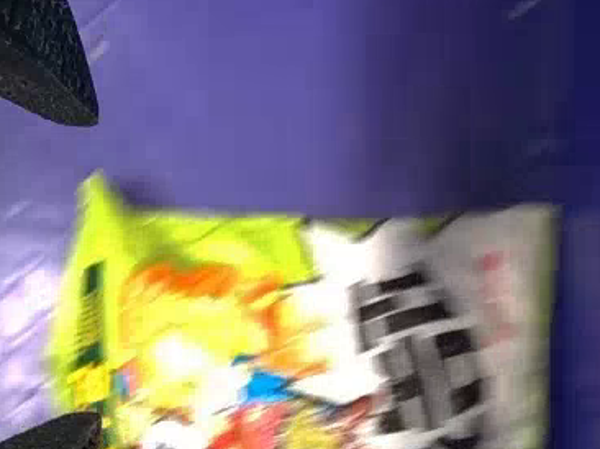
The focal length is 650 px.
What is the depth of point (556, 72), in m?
0.334
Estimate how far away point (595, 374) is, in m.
0.276
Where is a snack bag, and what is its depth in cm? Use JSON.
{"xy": [322, 385], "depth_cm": 28.4}
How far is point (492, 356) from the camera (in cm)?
29.7
